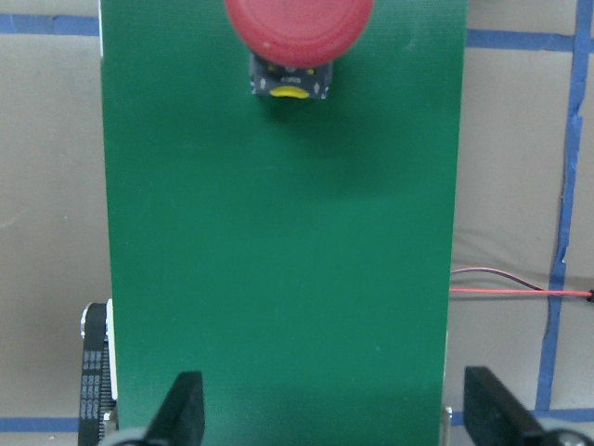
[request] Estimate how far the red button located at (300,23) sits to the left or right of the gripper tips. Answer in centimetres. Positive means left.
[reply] +1.1
